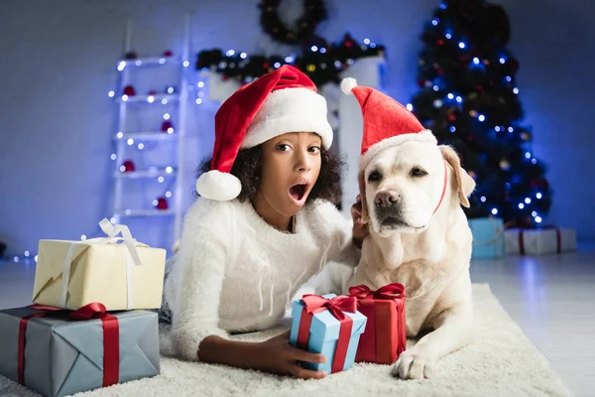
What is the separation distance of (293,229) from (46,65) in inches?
221

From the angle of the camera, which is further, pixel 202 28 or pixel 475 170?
pixel 202 28

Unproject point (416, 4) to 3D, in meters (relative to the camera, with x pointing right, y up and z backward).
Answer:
(1.29, 2.11, -5.38)

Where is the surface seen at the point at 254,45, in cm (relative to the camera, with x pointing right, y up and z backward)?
(-49, 174, -563)

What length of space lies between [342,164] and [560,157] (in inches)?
171

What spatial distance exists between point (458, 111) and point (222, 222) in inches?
145

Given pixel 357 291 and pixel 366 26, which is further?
pixel 366 26

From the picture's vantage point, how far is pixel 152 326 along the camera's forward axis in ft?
3.72

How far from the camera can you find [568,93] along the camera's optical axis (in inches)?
211

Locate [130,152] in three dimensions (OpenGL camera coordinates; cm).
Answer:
(-189, 52, -562)

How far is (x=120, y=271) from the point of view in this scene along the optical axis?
1131 millimetres

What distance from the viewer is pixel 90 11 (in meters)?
5.99

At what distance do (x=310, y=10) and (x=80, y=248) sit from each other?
4.81 metres

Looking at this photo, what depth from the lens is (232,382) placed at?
108 cm

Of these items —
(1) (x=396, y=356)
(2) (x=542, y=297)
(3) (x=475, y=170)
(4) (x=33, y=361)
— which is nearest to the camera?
(4) (x=33, y=361)

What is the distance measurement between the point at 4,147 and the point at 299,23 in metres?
3.86

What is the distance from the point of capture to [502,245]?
4.36m

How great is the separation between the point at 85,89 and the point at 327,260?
5.15 meters

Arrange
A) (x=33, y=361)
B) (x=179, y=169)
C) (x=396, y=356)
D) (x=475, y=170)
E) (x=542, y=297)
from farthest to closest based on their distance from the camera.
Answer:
(x=179, y=169) → (x=475, y=170) → (x=542, y=297) → (x=396, y=356) → (x=33, y=361)

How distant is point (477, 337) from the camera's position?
146 centimetres

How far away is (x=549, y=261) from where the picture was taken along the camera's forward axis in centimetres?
382

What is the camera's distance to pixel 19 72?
6.09 m

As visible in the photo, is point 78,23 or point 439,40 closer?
point 439,40
